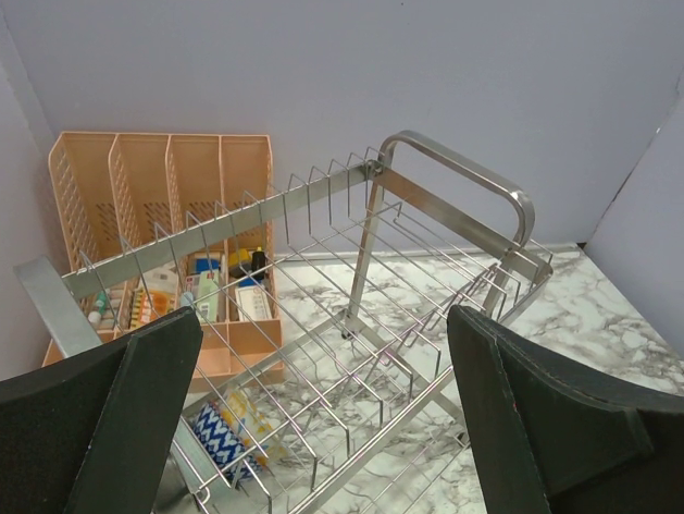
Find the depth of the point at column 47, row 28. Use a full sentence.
From the lens, the point at column 47, row 28 is about 588 mm away.

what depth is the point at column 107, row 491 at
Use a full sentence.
The z-distance from the camera to the point at column 107, row 491 is 91 mm.

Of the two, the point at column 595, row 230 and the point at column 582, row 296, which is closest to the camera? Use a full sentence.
Comparing how far the point at column 595, row 230 and the point at column 582, row 296 are from the camera, the nearer is the point at column 582, row 296.

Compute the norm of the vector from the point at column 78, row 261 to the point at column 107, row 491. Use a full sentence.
Measured in 3D, the distance from the point at column 78, row 261 to the point at column 107, row 491 is 743 mm.

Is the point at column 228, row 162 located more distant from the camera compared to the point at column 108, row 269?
yes

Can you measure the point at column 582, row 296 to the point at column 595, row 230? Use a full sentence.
The segment joining the point at column 582, row 296 and the point at column 595, row 230 has a length of 249 mm.

